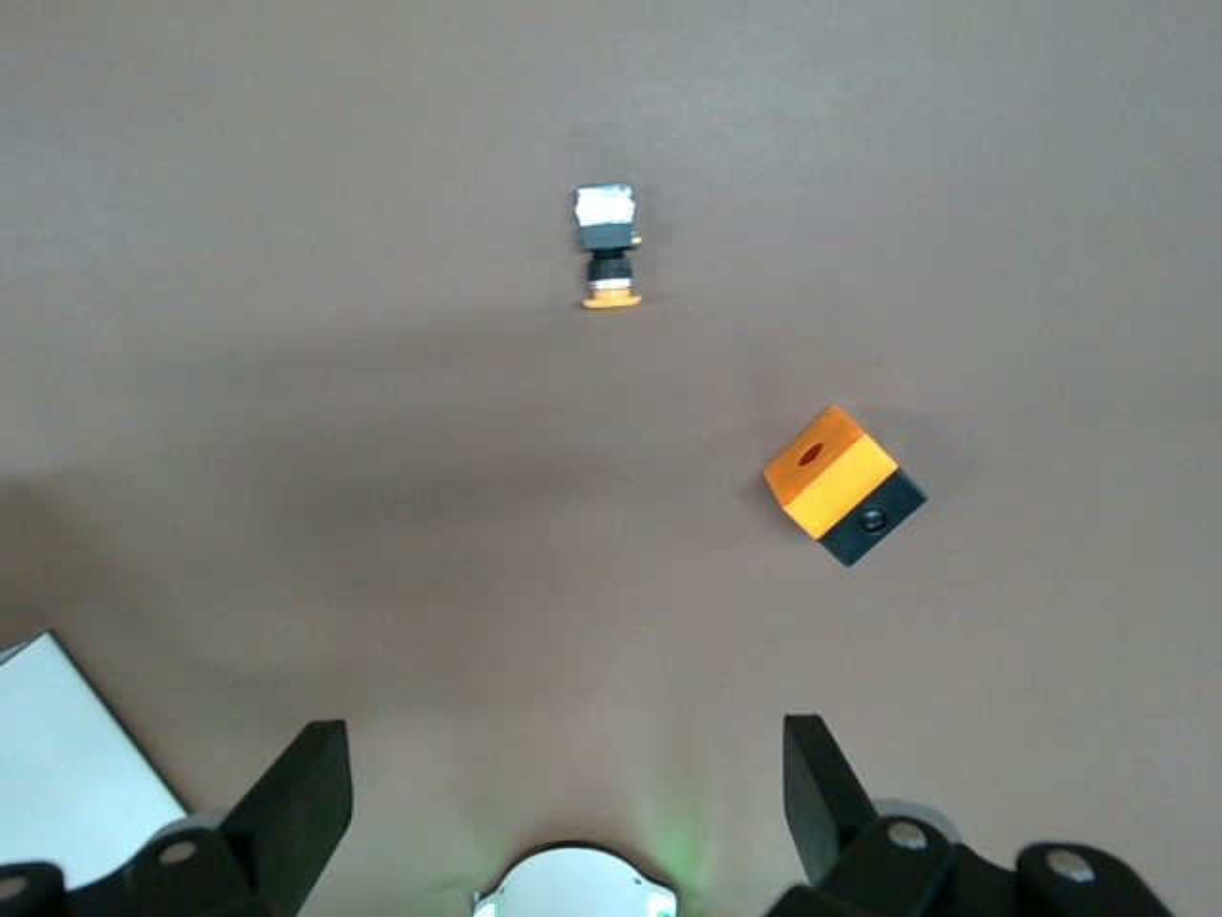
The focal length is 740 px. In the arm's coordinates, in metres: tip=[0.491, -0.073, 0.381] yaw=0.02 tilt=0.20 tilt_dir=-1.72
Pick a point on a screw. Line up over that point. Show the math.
Screw: pixel (1066, 864)
Spot straight below the gripper: (611, 379)
Gap right in the image ≈ 0.072 m
Gap up in the image ≈ 0.028 m, ignoring height (the point only appears below the landing spot because of the viewpoint)
Image right, in the arm's axes = (cos(yaw), sin(yaw)) = (cos(0.02), sin(0.02)) = (1.000, 0.020)
Image up, in the arm's axes = (-sin(yaw), cos(yaw)) = (-0.020, 1.000)
Move = gap right × image right + gap up × image up = 0.072 × (1.000, 0.020) + 0.028 × (-0.020, 1.000) = (0.071, 0.029) m
New position = tip + move = (0.491, -0.073) + (0.071, 0.029) = (0.562, -0.044) m
Distance to move = √(0.071² + 0.029²) = 0.077 m
Lined up before moving (within 0.02 m)? 0.077 ≥ 0.02, so no
